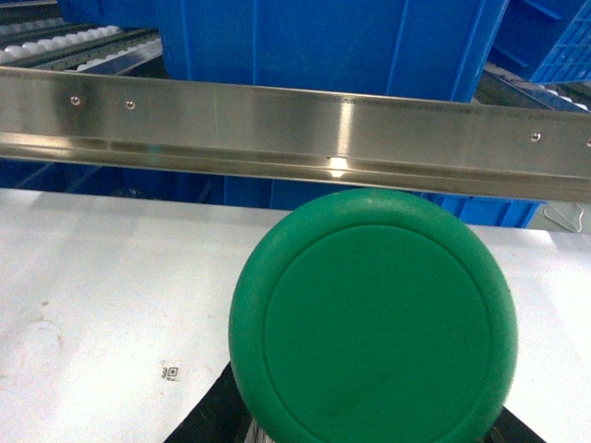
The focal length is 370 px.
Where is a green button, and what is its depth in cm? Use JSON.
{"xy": [369, 318], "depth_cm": 6.4}
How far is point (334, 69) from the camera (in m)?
0.359
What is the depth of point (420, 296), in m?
0.063
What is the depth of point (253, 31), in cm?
33.7
